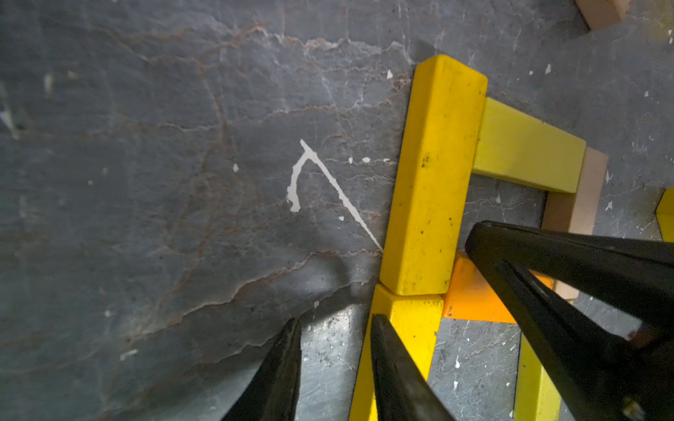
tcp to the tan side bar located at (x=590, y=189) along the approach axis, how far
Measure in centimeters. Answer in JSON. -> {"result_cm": 6.9}
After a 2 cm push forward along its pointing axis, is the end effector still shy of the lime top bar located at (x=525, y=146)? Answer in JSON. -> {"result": true}
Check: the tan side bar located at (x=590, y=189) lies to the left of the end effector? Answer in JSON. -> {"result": false}
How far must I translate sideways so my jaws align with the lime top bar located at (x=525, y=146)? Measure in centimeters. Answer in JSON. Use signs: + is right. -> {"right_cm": 9.2}
